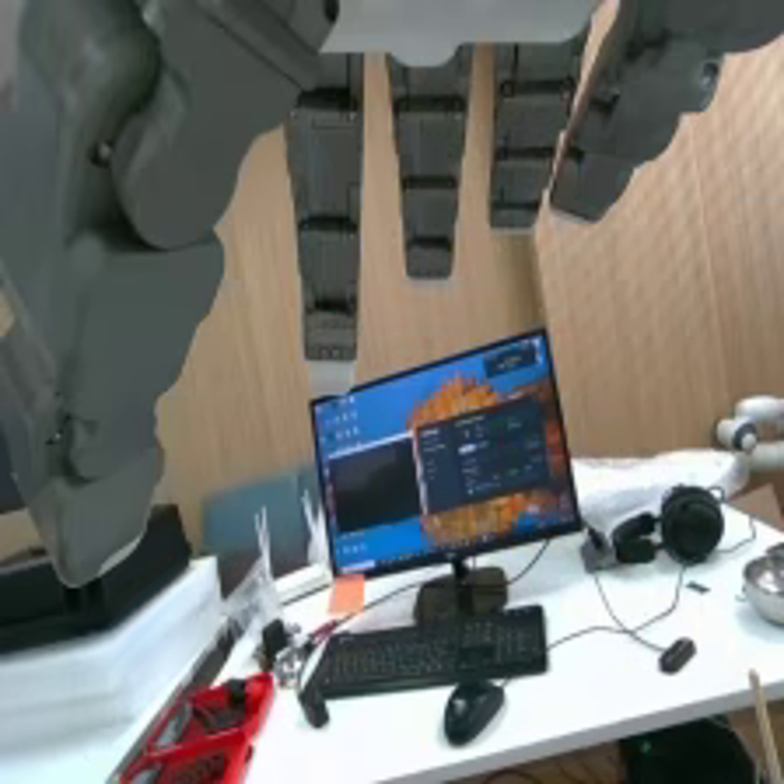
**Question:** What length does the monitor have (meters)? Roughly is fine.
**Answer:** 0.54 metres

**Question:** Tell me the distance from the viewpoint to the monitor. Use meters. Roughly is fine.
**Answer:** 1.05 metres

